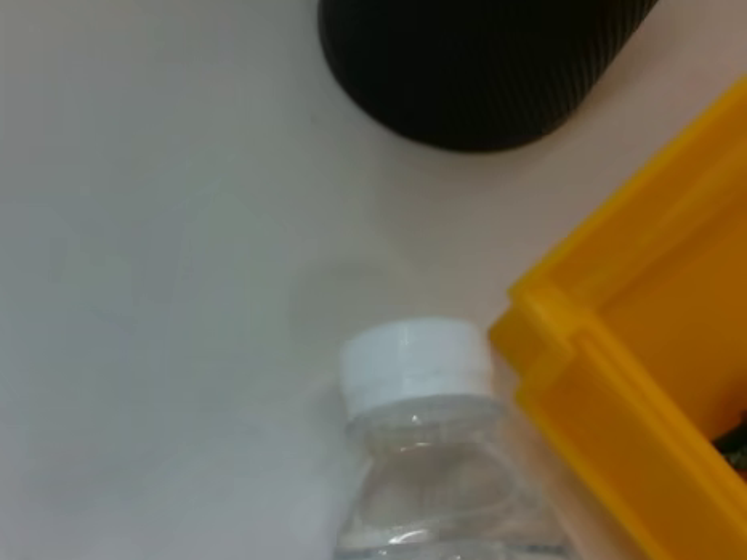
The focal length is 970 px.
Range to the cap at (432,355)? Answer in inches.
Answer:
7.8 inches
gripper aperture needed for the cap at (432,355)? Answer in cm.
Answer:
1.6 centimetres
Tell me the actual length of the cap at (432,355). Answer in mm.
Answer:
32 millimetres
